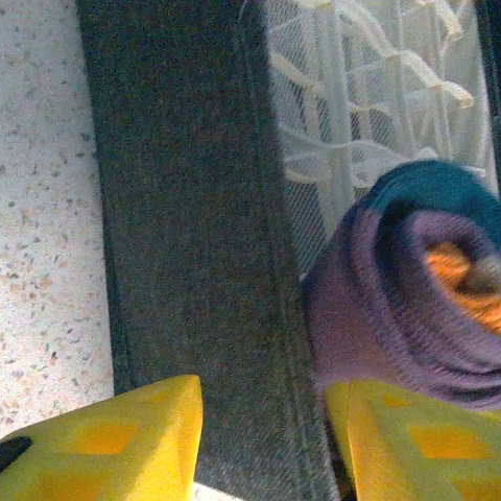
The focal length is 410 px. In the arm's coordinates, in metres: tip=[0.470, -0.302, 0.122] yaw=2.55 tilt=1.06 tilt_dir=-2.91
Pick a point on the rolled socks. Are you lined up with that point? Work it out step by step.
Rolled socks: pixel (425, 292)
Where the gripper would land, going straight down: (67, 372)
Error right in the picture ≈ 0.012 m
Error up in the picture ≈ 0.024 m
Picture right, in the arm's axes = (cos(yaw), sin(yaw)) = (cos(2.55), sin(2.55)) = (-0.830, 0.558)
Picture up, in the arm's axes = (-sin(yaw), cos(yaw)) = (-0.558, -0.830)
Move = error right · picture right + error up · picture up = 0.012 · (-0.830, 0.558) + 0.024 · (-0.558, -0.830) = (-0.023, -0.013) m
New position = tip + move = (0.470, -0.302) + (-0.023, -0.013) = (0.447, -0.315) m
Length of the move = √((-0.023)² + (-0.013)²) = 0.026 m
Lined up (within 0.02 m)? 0.026 ≥ 0.02, so no
